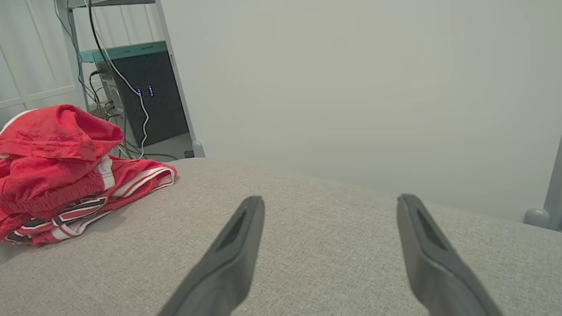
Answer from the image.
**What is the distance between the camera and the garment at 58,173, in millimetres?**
Roughly 376 millimetres.

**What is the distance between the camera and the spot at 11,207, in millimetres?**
Roughly 379 millimetres.

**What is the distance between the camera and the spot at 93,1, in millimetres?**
Roughly 1221 millimetres.

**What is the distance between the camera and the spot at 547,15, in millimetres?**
Roughly 443 millimetres.

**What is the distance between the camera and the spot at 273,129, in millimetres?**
Roughly 888 millimetres.

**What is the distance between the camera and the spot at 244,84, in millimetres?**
Roughly 897 millimetres.

